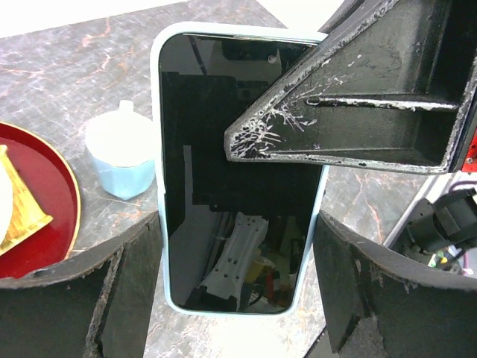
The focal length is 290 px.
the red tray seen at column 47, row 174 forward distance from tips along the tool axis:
7.1 in.
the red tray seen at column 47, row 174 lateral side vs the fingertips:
Left.
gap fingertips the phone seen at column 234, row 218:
0.6 in.
